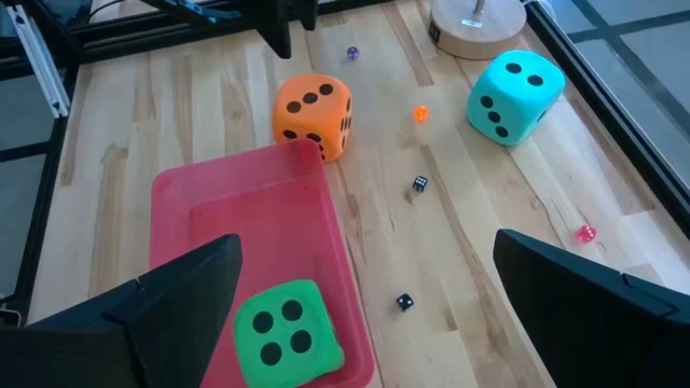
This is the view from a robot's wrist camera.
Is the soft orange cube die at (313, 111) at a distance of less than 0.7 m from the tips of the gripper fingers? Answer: yes
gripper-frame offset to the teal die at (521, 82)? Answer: right: 0.190 m / up: 0.034 m / forward: 0.317 m
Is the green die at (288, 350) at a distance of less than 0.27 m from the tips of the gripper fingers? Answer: yes
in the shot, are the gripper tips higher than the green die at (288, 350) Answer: yes
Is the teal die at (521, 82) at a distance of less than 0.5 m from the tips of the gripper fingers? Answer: yes
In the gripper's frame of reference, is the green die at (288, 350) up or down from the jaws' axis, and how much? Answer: down: 0.159 m
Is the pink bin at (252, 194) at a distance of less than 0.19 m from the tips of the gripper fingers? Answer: no
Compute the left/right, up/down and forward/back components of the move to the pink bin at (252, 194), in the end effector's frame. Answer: left: 0.123 m / down: 0.100 m / forward: 0.315 m
